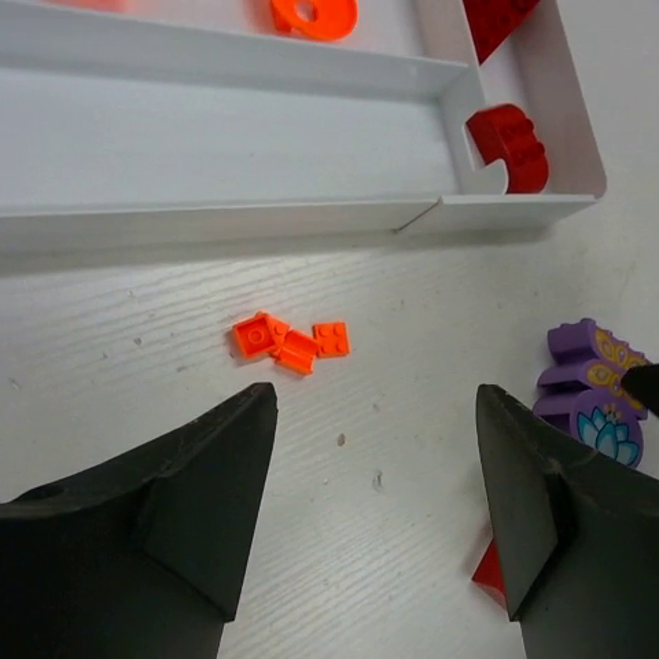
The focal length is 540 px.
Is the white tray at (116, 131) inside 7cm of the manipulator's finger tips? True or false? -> False.
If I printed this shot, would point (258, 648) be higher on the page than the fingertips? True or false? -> False.
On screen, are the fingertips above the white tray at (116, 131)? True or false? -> False.
